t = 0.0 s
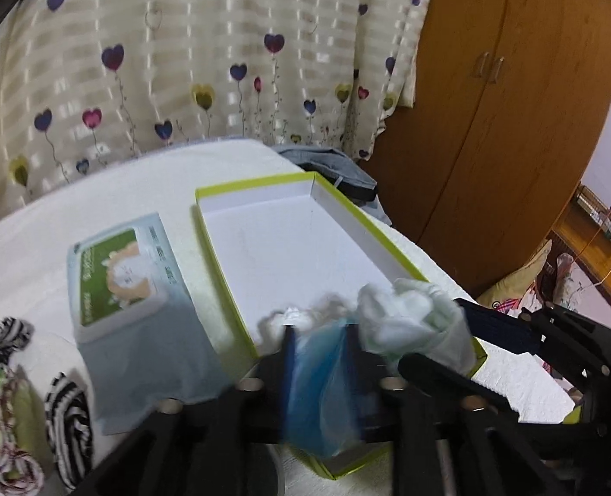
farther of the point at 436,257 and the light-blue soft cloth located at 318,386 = the point at 436,257
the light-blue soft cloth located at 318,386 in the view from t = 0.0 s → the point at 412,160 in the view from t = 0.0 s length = 98.1 cm
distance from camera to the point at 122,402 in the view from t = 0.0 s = 9.9 cm
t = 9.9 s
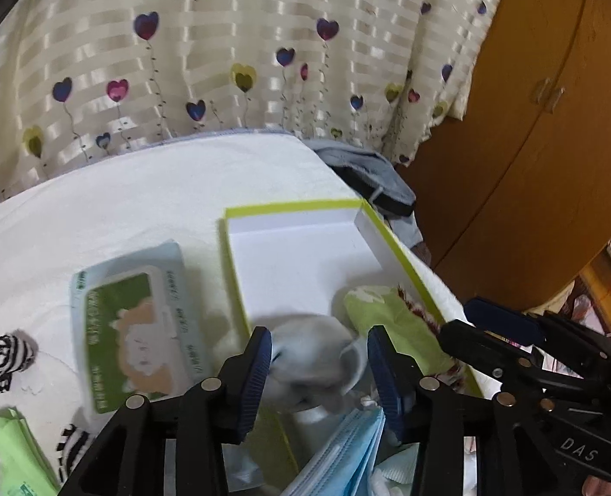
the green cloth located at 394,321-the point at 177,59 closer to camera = the green cloth located at 394,321
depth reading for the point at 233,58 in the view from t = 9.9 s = 46.1 cm
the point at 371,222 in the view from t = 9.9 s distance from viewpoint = 28.2 cm
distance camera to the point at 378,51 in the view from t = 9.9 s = 57.8 cm
